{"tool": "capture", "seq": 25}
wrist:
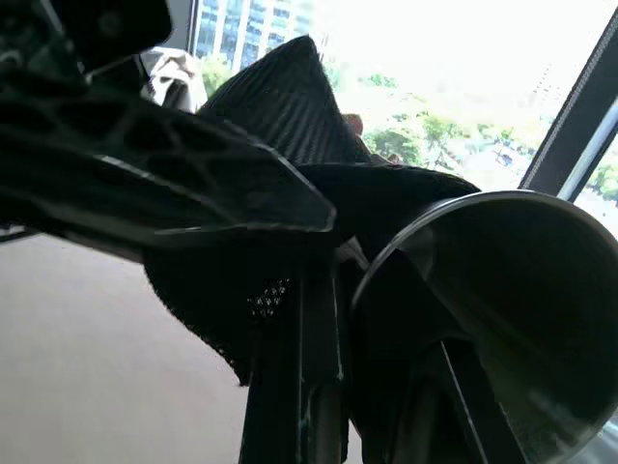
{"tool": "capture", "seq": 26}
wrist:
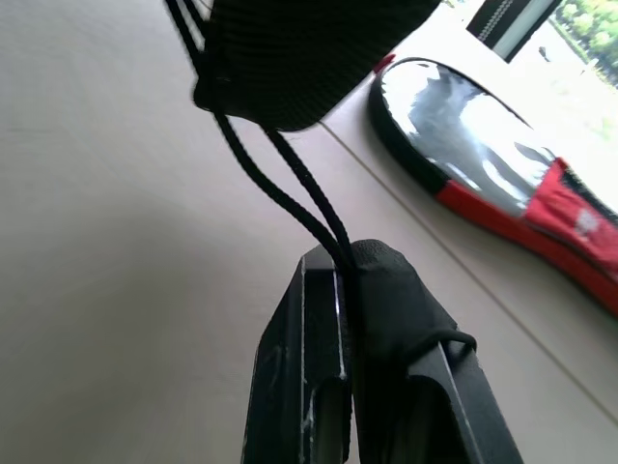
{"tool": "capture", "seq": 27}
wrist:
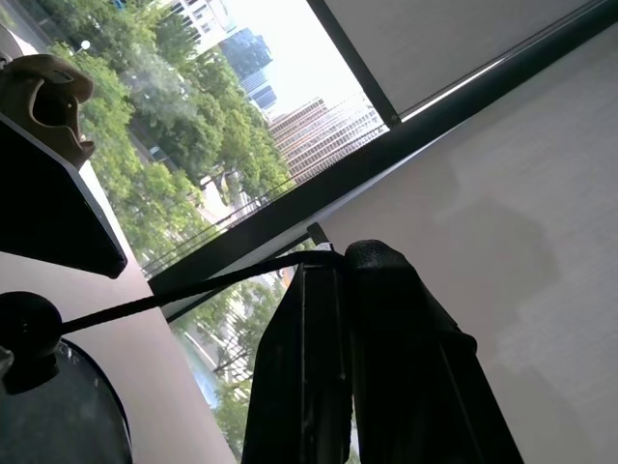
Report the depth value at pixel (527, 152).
Around 58.3 cm

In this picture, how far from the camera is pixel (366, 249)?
Around 8.5 cm

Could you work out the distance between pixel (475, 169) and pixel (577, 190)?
Around 14.8 cm

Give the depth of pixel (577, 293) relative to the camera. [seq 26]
Around 26.5 cm

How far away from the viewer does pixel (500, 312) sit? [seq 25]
Around 10.6 cm

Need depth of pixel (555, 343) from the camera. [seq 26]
Around 22.3 cm

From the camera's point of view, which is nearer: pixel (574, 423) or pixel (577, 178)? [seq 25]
Pixel (574, 423)

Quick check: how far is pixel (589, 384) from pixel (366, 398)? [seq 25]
Around 5.8 cm

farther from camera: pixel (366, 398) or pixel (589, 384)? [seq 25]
Pixel (589, 384)

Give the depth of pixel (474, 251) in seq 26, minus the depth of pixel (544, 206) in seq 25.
17.3 cm

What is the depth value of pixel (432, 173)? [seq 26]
Around 26.2 cm

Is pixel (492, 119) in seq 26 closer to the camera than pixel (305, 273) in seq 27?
No

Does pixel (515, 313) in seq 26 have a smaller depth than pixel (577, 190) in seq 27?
Yes

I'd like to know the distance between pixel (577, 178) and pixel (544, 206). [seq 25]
Around 74.8 cm

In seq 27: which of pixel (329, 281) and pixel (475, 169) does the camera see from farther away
Pixel (475, 169)

